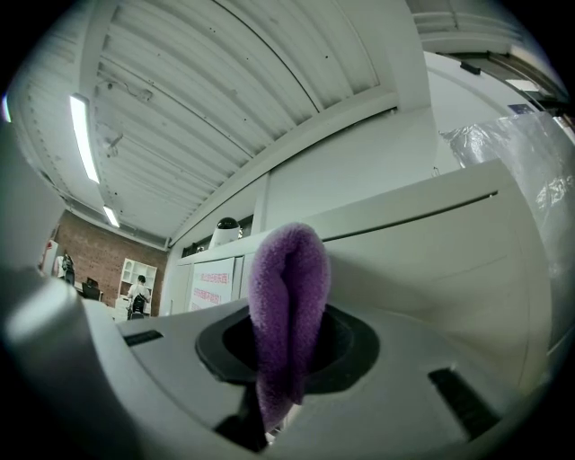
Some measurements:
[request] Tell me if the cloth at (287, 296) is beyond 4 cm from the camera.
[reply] yes
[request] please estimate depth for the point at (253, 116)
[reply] 87.6 cm
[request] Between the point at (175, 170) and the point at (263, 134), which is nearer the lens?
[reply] the point at (263, 134)
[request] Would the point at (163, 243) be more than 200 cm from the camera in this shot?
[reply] yes
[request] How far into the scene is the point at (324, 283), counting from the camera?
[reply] 7.3 cm
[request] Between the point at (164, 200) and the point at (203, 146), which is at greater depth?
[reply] the point at (164, 200)
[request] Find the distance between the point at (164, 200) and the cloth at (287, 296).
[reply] 272.8 cm
